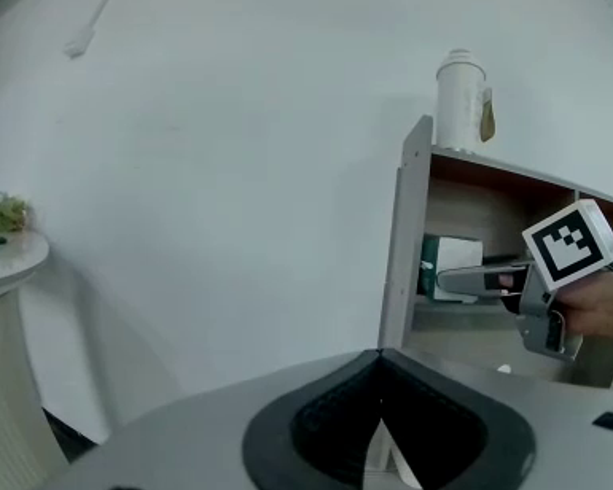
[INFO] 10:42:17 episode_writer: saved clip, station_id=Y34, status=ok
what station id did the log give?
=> The station id in the log is Y34.
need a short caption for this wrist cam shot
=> Gripper reaching into a wall-side shelf
Tell me the distance between the camera and the spot at (521, 295). Answer in cm. No need to be exact. Say it as you would aloud.
=> Eighteen centimetres
quick check: the pack at (451, 264) or the spot at (432, 210) closer to cam?
=> The pack at (451, 264)
How far does the spot at (497, 234) lie from the point of view of this shot, in cm? No need to be exact. Say it as you would aloud.
=> Thirty-nine centimetres
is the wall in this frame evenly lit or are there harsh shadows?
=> The wall is lit fairly evenly, with only soft shadows.
What is the Euclidean distance between the pack at (451, 264) and the spot at (532, 40), in cm? No need to be exact. Say it as you would aloud.
=> Seventy-two centimetres
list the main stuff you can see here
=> A shelf unit, a white bottle, a green and white box, a gripper with a marker cube, part of a hand, and a round table edge with a plant.
